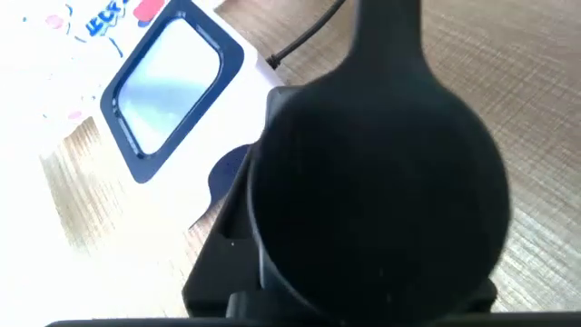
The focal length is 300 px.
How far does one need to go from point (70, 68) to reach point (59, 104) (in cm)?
3.8

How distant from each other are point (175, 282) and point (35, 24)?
22.7 centimetres

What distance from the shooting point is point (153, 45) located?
0.197m

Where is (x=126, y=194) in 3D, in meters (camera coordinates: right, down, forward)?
(-0.131, 0.026, 0.239)

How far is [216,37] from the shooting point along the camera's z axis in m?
0.177

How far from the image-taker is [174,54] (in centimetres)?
18.7

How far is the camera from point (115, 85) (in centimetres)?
19.8

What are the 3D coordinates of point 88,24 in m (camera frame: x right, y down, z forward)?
(-0.163, -0.112, 0.240)

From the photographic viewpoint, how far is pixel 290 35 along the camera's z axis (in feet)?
0.761

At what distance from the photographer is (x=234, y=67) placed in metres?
0.167

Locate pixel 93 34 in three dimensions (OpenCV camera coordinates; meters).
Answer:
(-0.161, -0.106, 0.244)

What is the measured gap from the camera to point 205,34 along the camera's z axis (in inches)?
7.12

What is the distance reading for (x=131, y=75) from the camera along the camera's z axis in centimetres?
19.7

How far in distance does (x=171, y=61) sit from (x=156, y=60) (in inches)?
0.51

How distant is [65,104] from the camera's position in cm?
26.6
